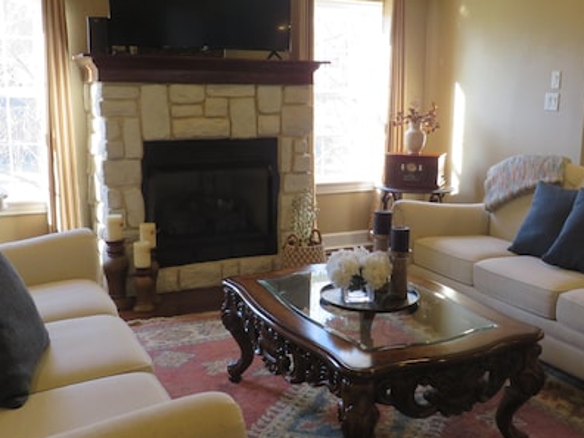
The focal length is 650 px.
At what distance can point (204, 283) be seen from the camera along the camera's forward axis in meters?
4.50

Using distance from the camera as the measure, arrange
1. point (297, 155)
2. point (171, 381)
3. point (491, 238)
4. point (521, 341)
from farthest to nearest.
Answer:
point (297, 155) → point (491, 238) → point (171, 381) → point (521, 341)

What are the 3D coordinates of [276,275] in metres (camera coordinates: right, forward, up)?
(-0.07, 2.95, -0.25)

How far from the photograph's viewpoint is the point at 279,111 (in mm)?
4561

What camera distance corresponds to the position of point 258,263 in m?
4.68

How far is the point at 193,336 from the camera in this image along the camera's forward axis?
11.6 ft

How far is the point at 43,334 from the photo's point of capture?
2.14 m

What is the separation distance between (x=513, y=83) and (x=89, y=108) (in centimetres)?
298

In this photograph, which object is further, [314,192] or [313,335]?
[314,192]

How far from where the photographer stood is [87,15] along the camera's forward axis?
14.3 feet

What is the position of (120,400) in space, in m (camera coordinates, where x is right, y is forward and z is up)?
(-0.48, 1.83, -0.50)

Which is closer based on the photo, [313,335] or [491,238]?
[313,335]

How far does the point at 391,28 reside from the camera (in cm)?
514

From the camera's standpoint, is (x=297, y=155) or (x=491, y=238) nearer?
(x=491, y=238)

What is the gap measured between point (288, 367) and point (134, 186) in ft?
7.46

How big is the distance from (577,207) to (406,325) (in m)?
1.40

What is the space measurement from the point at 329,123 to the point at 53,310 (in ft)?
10.9

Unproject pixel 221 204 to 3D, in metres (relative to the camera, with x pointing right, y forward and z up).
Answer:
(-0.49, 4.59, 0.10)

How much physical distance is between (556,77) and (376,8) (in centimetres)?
167

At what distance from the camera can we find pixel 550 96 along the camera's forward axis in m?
4.30

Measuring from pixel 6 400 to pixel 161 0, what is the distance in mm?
3104

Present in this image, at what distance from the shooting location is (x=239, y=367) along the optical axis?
2971 millimetres

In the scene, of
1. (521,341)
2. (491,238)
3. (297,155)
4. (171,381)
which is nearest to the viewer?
(521,341)
